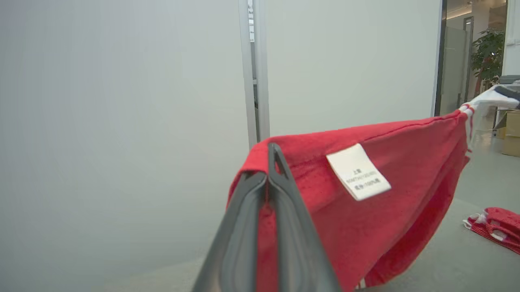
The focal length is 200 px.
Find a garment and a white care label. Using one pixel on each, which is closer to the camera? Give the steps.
Garment: pixel (419, 175), depth: about 18.4 cm
White care label: pixel (363, 181), depth: about 11.3 cm
Comparison: 11.3 < 18.4
Answer: white care label
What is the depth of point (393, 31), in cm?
79.5
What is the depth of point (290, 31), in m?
0.652
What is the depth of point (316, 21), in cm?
67.3
